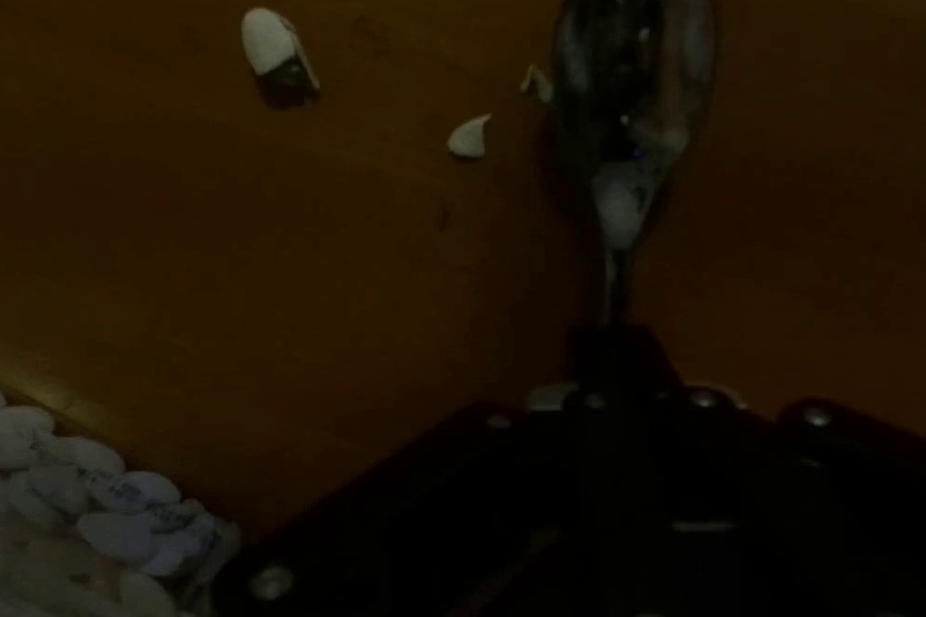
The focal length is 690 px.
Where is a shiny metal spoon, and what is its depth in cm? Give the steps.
Location: (637, 30)
Edge pixels: (558, 133), (697, 133)
Apparent span = 697 − 558 = 139 px
Actual span ≈ 2.8 cm
Depth = focal length × actual span ÷ apparent span = 690 × 2.8 ÷ 139 = 13.9 cm
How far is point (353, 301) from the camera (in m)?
0.178
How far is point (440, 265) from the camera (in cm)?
17.4
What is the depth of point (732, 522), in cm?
9.7
